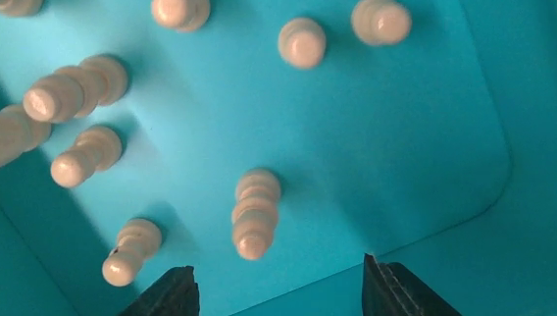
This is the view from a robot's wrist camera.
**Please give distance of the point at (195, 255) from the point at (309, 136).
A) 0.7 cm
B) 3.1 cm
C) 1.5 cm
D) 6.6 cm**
D

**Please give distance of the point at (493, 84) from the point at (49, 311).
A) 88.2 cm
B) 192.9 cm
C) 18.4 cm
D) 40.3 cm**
C

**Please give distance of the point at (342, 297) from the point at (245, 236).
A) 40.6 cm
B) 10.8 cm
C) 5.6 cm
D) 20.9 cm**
C

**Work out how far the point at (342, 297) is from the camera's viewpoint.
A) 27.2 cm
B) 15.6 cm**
B

